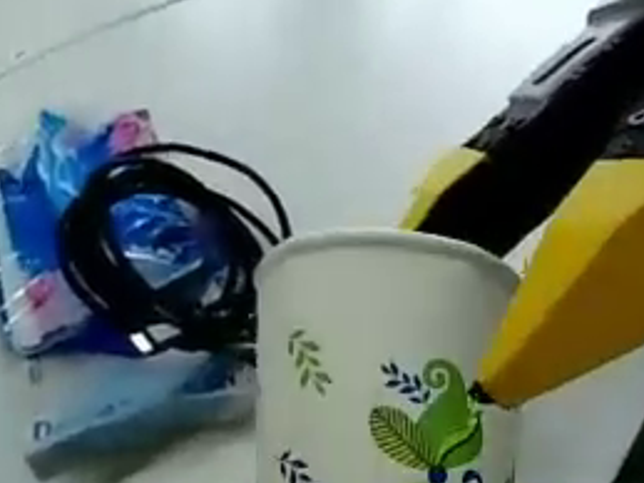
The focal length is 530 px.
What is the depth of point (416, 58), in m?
0.42
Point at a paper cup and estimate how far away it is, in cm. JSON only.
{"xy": [381, 461], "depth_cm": 8.7}
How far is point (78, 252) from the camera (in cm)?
18.0
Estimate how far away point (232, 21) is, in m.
0.45
